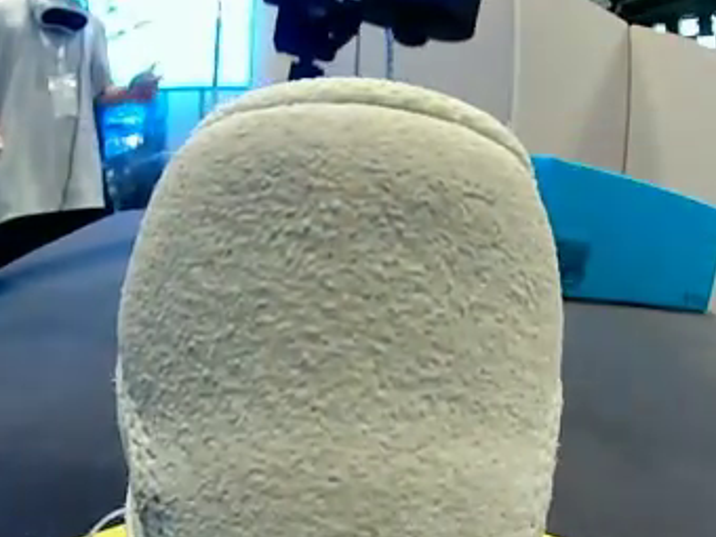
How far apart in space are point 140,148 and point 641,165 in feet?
8.313

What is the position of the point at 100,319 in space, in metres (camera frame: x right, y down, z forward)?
(-0.198, 0.031, 0.299)

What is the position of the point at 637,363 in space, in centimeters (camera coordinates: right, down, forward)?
(21.6, 6.1, 28.8)

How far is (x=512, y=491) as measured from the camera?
56 millimetres

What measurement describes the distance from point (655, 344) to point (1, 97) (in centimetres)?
127.4

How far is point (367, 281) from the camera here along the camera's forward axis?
5.8 cm

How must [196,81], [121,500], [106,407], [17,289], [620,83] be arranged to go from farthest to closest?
[620,83] → [196,81] → [17,289] → [106,407] → [121,500]

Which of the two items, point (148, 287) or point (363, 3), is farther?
point (363, 3)

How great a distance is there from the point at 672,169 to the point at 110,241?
95.10 inches

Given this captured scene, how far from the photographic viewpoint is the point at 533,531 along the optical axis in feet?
0.187

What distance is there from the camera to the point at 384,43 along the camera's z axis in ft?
5.875

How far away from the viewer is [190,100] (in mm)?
1847

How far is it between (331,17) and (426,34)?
5.0cm

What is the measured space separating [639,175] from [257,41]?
1.951 meters

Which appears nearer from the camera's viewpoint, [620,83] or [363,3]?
[363,3]

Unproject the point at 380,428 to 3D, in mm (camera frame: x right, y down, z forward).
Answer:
(3, 20, 54)

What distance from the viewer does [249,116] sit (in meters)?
0.064

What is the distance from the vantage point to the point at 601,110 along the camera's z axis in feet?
6.141

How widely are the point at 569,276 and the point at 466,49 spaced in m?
1.652

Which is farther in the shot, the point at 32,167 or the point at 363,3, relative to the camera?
the point at 32,167

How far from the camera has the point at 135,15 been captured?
152.1cm

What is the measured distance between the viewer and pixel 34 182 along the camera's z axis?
0.868 meters

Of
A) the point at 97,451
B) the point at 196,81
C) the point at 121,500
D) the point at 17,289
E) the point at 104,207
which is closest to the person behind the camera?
the point at 121,500
